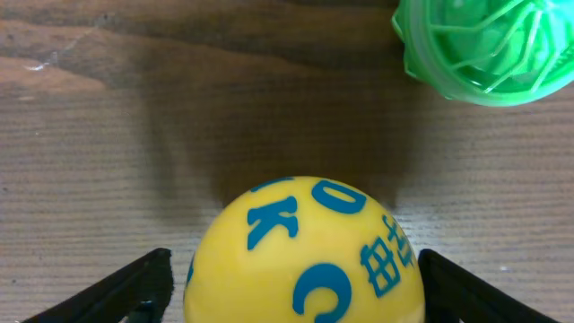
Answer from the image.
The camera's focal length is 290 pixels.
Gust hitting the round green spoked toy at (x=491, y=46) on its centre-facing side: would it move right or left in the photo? right
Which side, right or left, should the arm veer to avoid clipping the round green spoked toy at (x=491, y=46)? left
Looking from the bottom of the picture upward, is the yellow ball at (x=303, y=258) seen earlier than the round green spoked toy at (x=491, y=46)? yes
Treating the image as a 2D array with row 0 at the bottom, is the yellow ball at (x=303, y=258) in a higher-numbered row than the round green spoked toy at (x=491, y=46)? no
